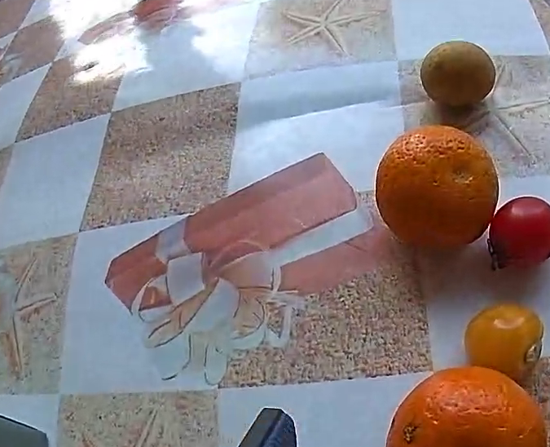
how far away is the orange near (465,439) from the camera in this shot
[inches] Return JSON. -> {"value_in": 3.7}
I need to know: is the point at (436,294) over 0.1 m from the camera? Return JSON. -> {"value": true}
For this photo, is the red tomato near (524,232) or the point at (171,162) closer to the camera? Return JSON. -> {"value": "red tomato near (524,232)"}
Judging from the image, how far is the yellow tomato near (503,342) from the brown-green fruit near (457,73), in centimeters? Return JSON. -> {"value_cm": 9.7}
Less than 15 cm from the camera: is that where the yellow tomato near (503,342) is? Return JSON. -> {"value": true}
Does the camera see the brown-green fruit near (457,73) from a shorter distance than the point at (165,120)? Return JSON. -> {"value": true}
